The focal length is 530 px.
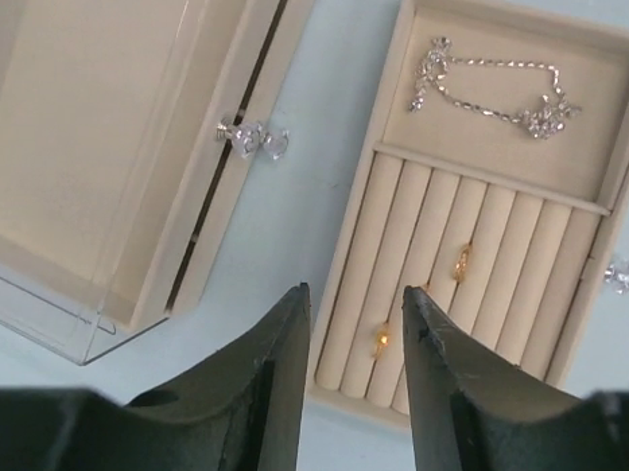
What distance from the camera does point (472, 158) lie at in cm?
27.9

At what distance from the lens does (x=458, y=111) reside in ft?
0.913

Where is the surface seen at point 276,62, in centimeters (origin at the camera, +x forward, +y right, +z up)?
(28.3, -2.0, 9.2)

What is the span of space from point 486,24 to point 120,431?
278 mm

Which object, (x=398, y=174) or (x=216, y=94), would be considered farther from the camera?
(x=398, y=174)

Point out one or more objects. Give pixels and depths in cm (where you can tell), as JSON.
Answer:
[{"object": "silvery chain", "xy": [543, 119]}, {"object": "crystal knob", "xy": [253, 139], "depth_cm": 25.9}, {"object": "clear lid", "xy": [4, 294]}]

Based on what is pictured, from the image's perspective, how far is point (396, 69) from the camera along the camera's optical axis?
0.903ft

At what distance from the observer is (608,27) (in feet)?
0.773

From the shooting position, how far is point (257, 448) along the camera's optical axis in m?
0.082

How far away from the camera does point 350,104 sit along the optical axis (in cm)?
29.6

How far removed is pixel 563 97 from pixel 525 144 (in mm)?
30

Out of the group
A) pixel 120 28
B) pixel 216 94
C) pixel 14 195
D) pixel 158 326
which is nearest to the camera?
pixel 216 94

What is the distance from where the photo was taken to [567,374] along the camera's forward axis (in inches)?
10.65

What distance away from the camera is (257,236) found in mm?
319

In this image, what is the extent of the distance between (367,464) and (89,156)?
0.240 metres

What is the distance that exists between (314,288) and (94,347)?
12.3cm

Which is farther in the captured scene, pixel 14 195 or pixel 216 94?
pixel 14 195

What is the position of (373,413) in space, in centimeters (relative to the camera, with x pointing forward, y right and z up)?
(29.3, 3.4, -10.0)
